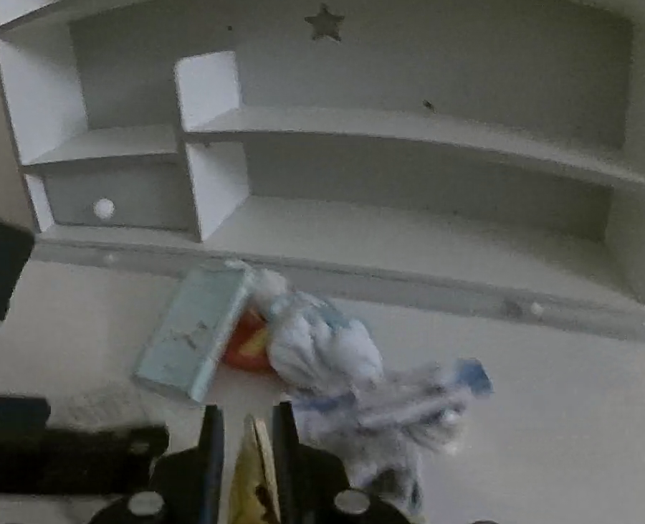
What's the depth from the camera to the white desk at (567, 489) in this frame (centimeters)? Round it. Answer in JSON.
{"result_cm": 21}
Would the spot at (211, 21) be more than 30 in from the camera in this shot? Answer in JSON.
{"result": false}
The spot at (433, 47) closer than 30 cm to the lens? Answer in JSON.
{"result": false}
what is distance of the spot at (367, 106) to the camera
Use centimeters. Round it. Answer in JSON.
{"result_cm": 50}
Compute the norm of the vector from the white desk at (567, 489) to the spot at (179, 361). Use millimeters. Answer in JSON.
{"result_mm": 268}
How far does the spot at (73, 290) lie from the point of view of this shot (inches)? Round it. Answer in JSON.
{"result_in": 15}
